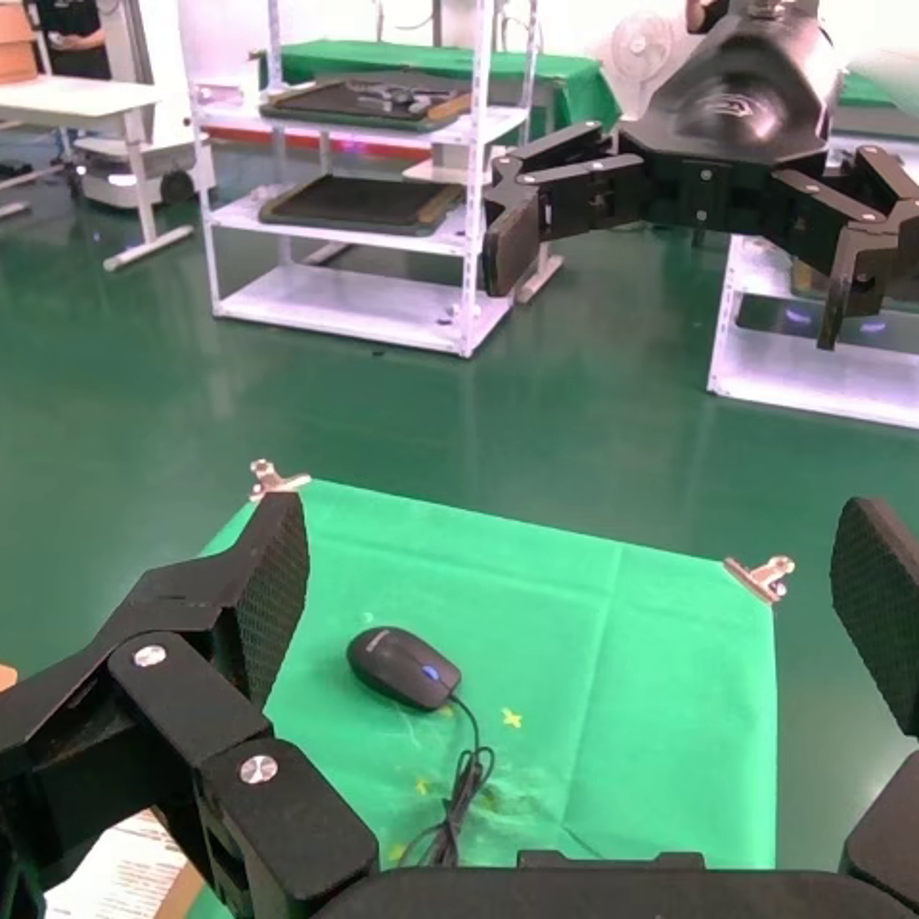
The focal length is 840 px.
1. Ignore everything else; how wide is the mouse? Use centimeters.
approx. 5.3 centimetres
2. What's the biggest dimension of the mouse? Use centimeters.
approx. 9.1 centimetres
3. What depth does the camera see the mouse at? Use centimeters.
approx. 66.9 centimetres
